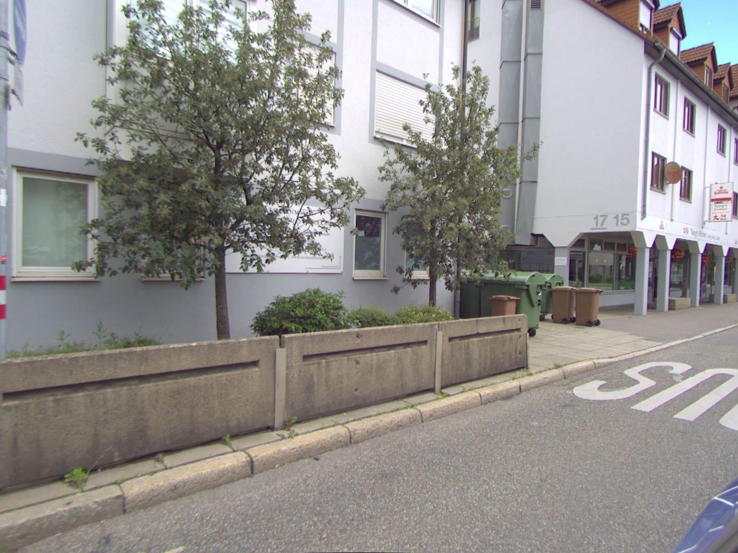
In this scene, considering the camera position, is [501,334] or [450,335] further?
[501,334]

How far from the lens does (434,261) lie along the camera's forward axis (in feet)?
29.4

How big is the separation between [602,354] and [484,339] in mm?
3692

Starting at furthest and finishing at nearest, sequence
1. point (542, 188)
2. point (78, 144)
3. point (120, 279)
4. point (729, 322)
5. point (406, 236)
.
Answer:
point (542, 188), point (729, 322), point (406, 236), point (120, 279), point (78, 144)

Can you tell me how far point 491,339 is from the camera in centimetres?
614

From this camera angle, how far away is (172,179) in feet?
20.9

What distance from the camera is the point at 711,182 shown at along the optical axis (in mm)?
21193

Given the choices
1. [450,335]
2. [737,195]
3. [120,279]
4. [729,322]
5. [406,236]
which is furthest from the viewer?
[737,195]

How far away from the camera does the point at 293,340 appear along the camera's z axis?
6.33m

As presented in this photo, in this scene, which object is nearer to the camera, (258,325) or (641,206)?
(258,325)

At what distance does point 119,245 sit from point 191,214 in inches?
37.0

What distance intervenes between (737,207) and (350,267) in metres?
26.0

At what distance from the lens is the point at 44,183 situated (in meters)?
6.10

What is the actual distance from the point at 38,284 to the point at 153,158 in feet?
7.90

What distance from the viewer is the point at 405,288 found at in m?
10.3

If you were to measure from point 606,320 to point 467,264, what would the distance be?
24.3 feet

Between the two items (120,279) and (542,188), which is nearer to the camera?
(120,279)

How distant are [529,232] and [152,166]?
52.9 ft

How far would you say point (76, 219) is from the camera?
632cm

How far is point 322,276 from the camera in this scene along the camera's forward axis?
878 centimetres

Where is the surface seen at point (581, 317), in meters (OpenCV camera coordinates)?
(6.11, 1.14, 13.29)

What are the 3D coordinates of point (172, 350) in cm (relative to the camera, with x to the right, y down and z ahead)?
(-301, 110, 696)

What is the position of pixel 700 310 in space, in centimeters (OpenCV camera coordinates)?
(1303, 130, 1827)
